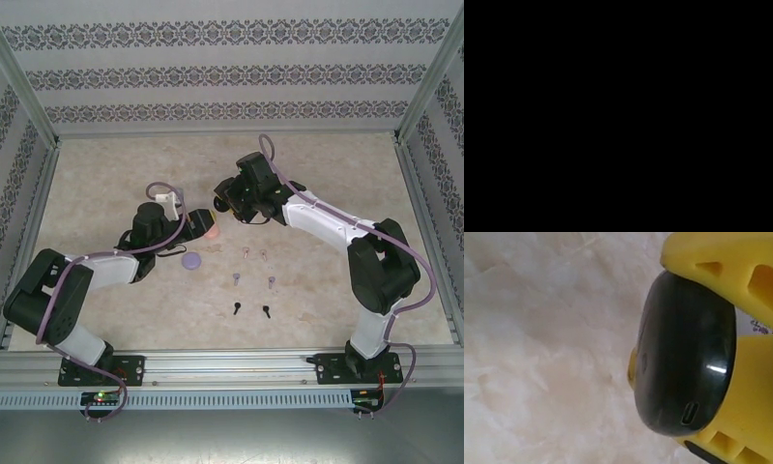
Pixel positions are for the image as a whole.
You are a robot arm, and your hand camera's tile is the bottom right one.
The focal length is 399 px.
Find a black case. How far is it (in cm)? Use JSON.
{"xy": [684, 352], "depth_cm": 9.7}
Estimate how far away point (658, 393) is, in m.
0.103
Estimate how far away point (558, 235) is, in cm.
35.7
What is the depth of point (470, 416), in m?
0.220
